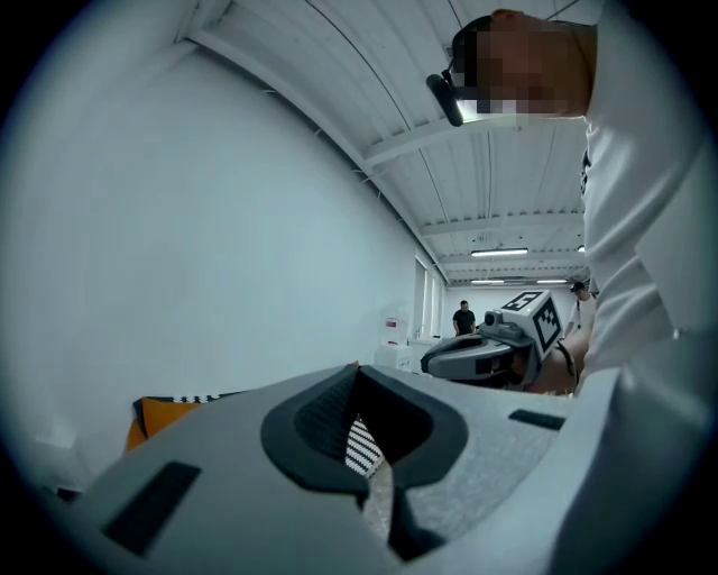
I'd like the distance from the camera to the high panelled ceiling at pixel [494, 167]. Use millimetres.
Close to 1468 millimetres.
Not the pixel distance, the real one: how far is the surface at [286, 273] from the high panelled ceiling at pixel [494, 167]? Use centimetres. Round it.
My estimate is 253 centimetres.
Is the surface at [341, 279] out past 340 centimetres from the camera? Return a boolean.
false
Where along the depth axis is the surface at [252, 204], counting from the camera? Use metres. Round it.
It's 0.89 metres away.
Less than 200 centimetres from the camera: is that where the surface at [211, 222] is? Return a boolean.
true
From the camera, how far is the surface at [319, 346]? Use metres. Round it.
Depth: 1.32 metres.
